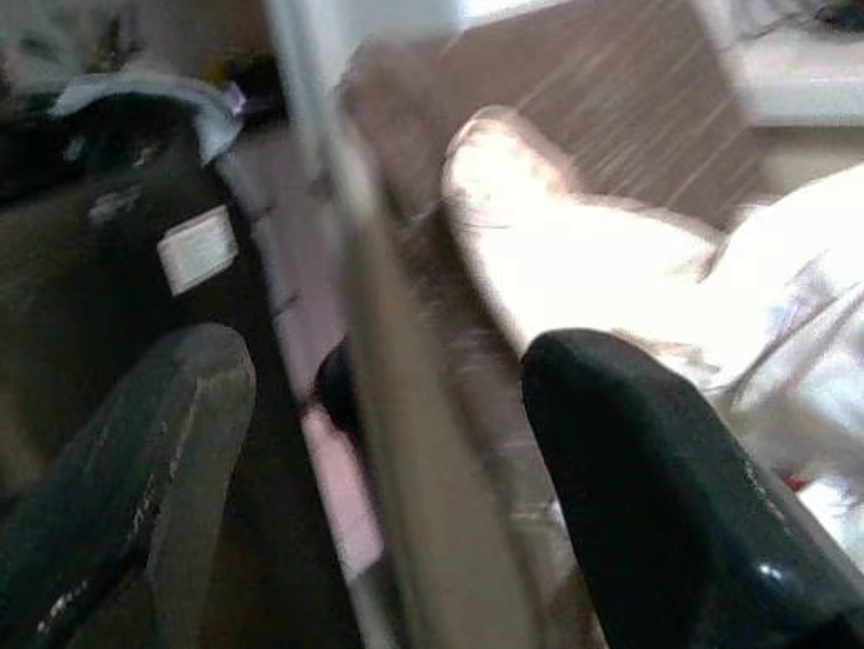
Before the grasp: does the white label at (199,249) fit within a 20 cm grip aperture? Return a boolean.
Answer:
true
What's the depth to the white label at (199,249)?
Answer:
About 0.551 m.
